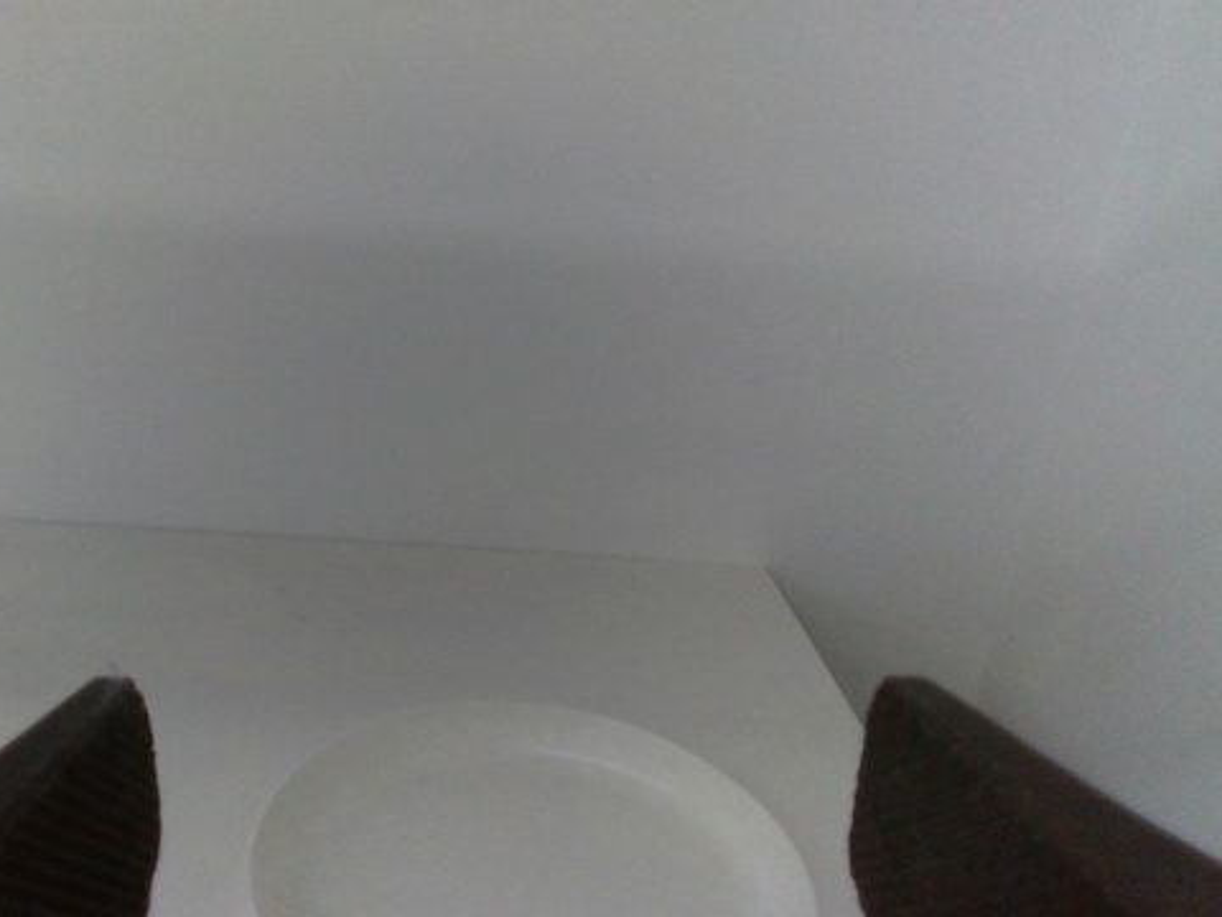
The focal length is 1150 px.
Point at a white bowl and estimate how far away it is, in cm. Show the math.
Pixel: (530, 821)
Edge pixels: (268, 808), (765, 808)
Apparent size = 765 − 268 = 497 px
Actual size ≈ 18.0 cm
Distance = focal length × actual size ÷ apparent size = 1150 × 18.0 ÷ 497 = 41.6 cm
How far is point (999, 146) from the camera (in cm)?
60.4
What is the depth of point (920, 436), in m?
0.66
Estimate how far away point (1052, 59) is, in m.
0.59
